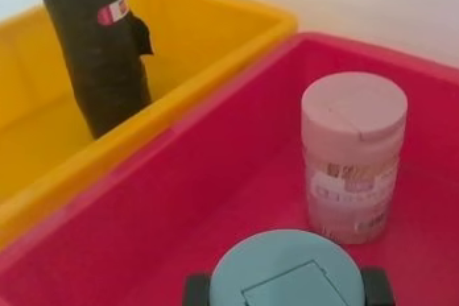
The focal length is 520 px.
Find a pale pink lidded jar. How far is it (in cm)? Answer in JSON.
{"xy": [352, 158], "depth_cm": 23.4}
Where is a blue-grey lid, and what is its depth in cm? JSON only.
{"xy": [286, 304], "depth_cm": 16.1}
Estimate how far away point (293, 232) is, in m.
0.177
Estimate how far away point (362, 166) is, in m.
0.237
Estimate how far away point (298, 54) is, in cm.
31.6
